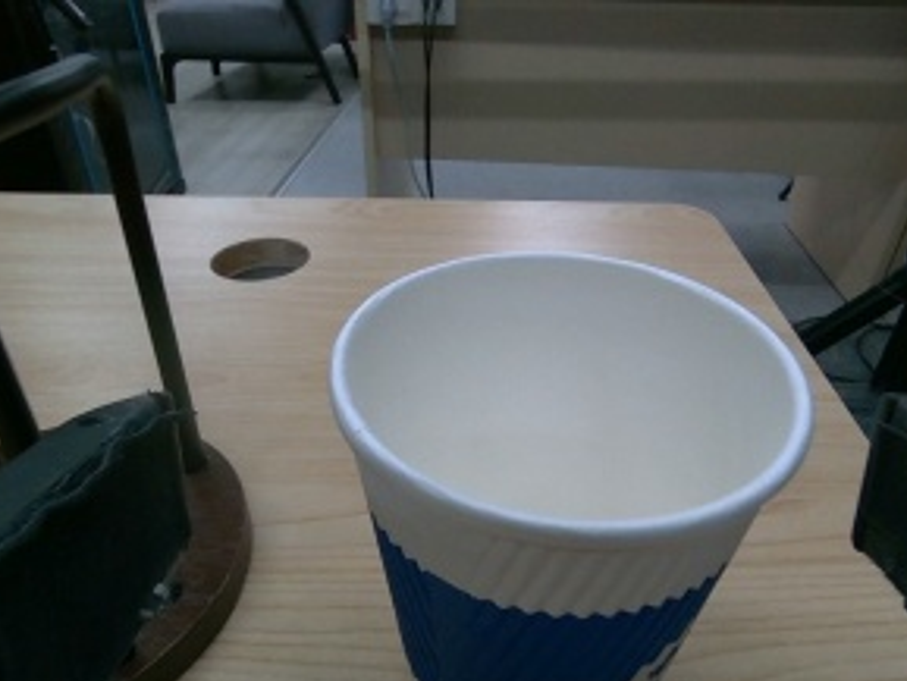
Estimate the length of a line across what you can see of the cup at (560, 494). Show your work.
True size ≈ 7.1 cm
Edges: (381, 548), (811, 420)
Apparent size = √((811 - 381)² + (548 - 420)²) = 449 px
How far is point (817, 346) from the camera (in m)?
1.285
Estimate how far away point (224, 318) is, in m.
0.302
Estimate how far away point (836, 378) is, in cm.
139.9
